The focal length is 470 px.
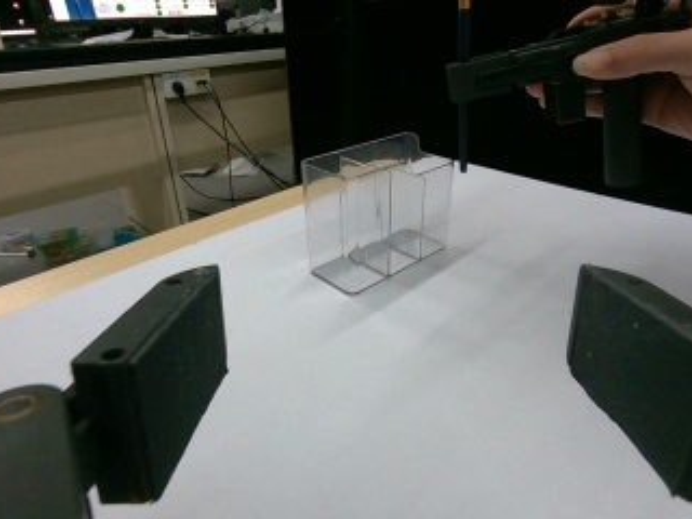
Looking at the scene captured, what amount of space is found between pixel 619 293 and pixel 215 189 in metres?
1.882

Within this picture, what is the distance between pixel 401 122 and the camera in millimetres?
1270

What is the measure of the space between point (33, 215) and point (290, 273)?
210.8cm

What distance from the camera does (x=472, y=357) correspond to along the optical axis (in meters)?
0.313

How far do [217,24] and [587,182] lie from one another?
1354 mm

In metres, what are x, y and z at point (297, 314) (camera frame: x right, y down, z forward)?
(-0.037, 0.042, 0.362)

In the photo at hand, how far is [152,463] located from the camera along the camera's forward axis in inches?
2.72

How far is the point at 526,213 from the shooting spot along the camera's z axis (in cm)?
52.3

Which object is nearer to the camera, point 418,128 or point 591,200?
point 591,200

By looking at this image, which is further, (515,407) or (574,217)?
(574,217)

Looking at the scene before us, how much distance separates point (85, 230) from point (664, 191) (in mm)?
2000

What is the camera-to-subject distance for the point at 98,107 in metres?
1.360

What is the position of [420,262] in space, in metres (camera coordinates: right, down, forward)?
(0.068, 0.003, 0.426)

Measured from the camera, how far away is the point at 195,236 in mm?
528

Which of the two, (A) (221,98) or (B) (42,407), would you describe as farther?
(A) (221,98)

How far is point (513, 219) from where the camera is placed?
508mm

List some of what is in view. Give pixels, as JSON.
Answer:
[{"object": "clear plastic organiser box", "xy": [379, 210]}]

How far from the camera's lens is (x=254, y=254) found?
0.452 m
